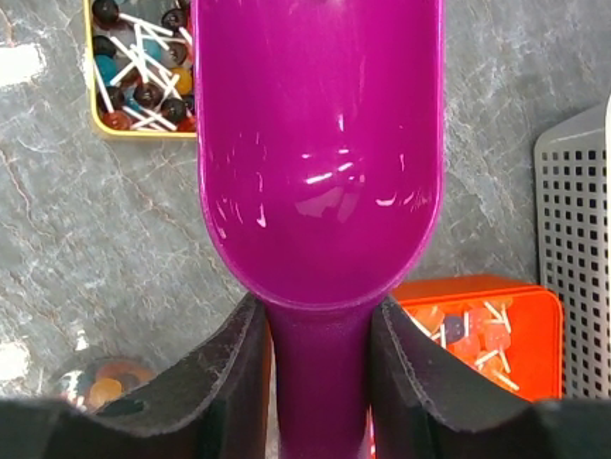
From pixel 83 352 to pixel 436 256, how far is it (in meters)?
0.241

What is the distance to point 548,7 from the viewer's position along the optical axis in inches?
16.51

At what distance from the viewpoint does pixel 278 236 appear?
13.7 cm

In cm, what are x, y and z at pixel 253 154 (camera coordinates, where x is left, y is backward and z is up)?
(1.3, -13.9, 1.9)

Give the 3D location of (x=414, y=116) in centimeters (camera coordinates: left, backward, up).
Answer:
(-2.7, -13.6, 2.8)

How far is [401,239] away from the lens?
5.20 inches

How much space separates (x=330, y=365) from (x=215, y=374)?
4.3cm

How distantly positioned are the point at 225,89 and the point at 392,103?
42 millimetres

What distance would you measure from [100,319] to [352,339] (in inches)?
9.00

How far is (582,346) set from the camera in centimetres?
37.4

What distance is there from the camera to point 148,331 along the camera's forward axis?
0.326 metres

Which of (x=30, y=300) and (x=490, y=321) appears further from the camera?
(x=490, y=321)

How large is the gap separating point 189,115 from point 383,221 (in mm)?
198

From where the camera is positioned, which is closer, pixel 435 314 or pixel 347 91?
pixel 347 91

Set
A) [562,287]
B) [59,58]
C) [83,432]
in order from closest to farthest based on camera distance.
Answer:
[83,432] < [59,58] < [562,287]

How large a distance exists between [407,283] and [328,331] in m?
0.272

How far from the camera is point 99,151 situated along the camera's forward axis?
30.8 cm

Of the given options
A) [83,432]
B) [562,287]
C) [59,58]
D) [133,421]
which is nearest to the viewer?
[83,432]

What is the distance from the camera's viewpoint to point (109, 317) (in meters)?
0.318

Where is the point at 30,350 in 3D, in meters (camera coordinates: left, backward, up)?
(0.149, -0.303, -0.066)

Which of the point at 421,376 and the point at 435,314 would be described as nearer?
the point at 421,376

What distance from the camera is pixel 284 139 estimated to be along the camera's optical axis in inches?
5.55

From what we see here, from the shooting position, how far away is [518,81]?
1.358ft
